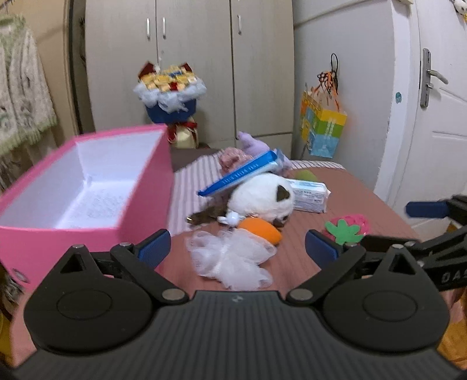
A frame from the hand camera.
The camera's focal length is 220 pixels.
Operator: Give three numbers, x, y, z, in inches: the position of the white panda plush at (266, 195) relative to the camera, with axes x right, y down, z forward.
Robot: (1.4, 0.7, 10.2)
